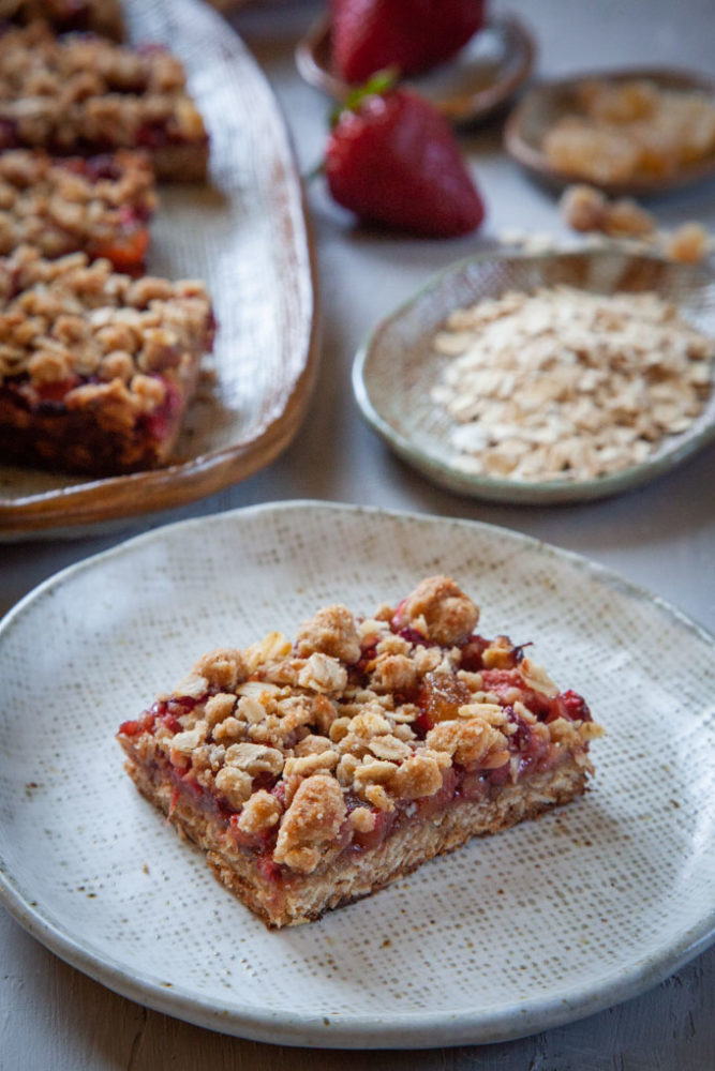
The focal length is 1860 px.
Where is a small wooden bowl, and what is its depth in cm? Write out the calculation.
Location: (450, 79)
Edges: (298, 69), (530, 71)
Span in pixels = √((530 - 298)² + (71 - 69)²) = 232 px
Actual span ≈ 7.8 cm
Distance from the camera = focal length × actual span / span in pixels = 1860 × 7.8 / 232 = 62.5 cm
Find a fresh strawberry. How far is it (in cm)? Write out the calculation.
Location: (401, 166)
Edges: (339, 114), (474, 228)
Span in pixels = √((474 - 339)² + (228 - 114)²) = 177 px
Actual span ≈ 5.2 cm
Distance from the camera = focal length × actual span / span in pixels = 1860 × 5.2 / 177 = 54.6 cm
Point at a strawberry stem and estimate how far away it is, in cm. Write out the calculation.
Location: (367, 91)
Edges: (330, 118), (398, 70)
Span in pixels = √((398 - 330)² + (118 - 70)²) = 83 px
Actual span ≈ 2.4 cm
Distance from the camera = focal length × actual span / span in pixels = 1860 × 2.4 / 83 = 53.8 cm
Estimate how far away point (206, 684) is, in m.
0.38
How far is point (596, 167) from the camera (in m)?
0.57
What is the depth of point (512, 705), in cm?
38.1
